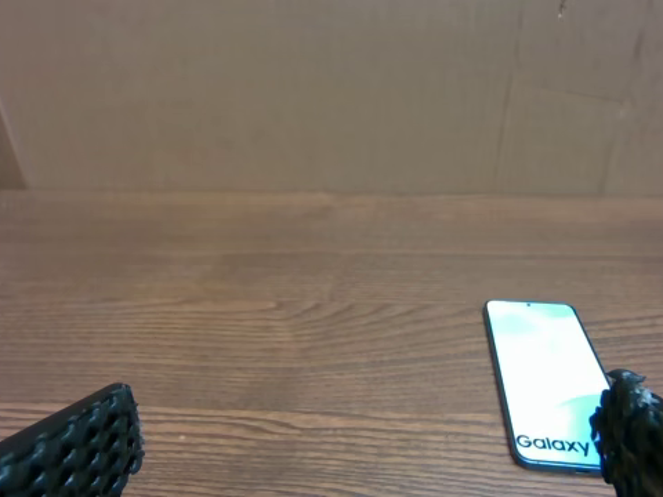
| end effector lateral offset to the phone | Right by 13.8 centimetres. |
